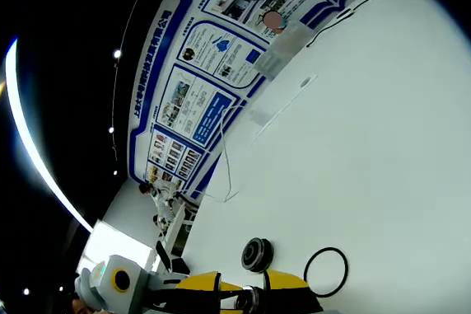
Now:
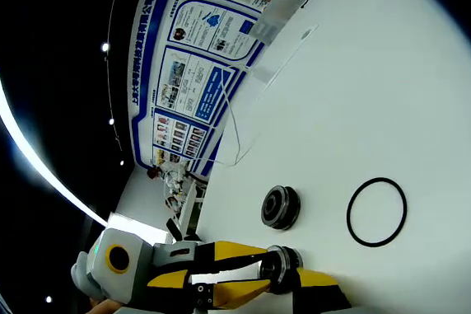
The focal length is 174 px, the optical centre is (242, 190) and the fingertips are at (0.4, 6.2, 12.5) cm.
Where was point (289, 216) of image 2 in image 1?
[263, 263]
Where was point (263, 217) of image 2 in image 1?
[243, 261]
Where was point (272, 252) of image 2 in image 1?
[246, 290]
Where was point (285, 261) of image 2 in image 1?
[255, 298]
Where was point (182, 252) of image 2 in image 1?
[174, 282]
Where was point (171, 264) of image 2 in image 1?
[165, 289]
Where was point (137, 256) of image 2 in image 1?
[135, 280]
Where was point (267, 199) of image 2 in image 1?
[247, 248]
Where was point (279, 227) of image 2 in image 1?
[254, 271]
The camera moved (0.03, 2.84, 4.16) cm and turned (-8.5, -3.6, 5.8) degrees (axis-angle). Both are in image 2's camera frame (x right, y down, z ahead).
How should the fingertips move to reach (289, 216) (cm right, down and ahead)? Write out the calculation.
Same point in image 1: (263, 263)
Lens distortion: too large to triangulate
Depth ≈ 15.2 cm
Right of the camera ≈ 4.3 cm
Down from the camera ≈ 2.4 cm
From the fingertips = (right, down, depth) - fingertips = (4.3, 2.4, 15.2) - (0.4, 6.2, 12.5) = (3.9, -3.8, 2.7) cm
Between the fingers? no
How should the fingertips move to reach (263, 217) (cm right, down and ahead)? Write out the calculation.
Same point in image 1: (243, 261)
Lens distortion: too large to triangulate
Depth ≈ 17.5 cm
Right of the camera = (x - centre x) * depth / focal length = (263 - 242) * 17.5 / 174 = 2.1 cm
Down from the camera = (y - centre y) * depth / focal length = (217 - 190) * 17.5 / 174 = 2.7 cm
From the fingertips = (right, down, depth) - fingertips = (2.1, 2.7, 17.5) - (0.4, 6.2, 12.5) = (1.7, -3.5, 5.0) cm
Between the fingers? no
